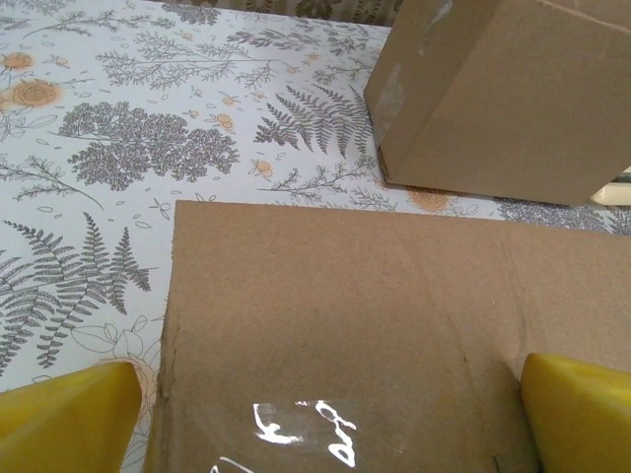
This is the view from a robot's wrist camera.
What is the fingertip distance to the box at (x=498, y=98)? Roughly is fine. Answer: I estimate 10 in.
